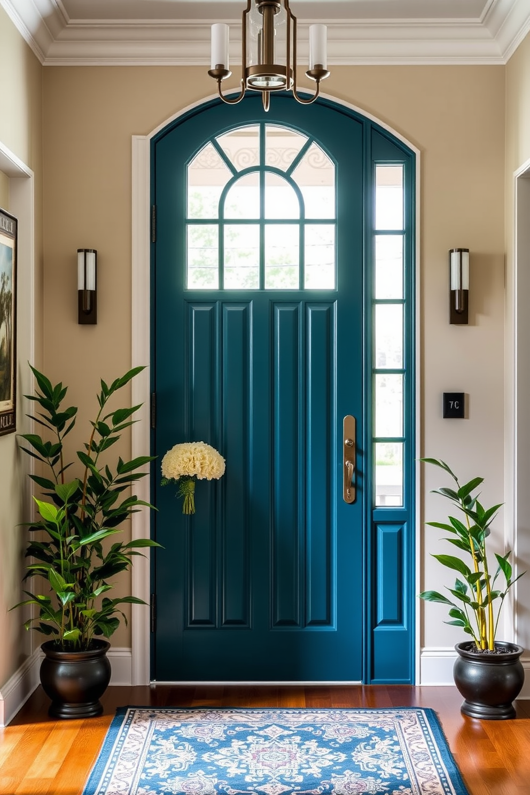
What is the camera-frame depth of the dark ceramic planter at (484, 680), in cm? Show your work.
Opposite edges: (496, 640), (496, 719)
Physical size across the line of sight ≈ 31.2 cm
Size in the image = 719 - 640 = 79 px
Focal length ≈ 770 px
Distance = focal length * physical size / size in the image = 770 * 31.2 / 79 = 304.1 cm
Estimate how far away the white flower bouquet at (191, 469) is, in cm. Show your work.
Opposite edges: (224, 458), (182, 513)
Physical size across the line of sight ≈ 29.5 cm
Size in the image = sqrt((224 - 182)^2 + (513 - 458)^2) = 69 px
Distance = focal length * physical size / size in the image = 770 * 29.5 / 69 = 329.2 cm
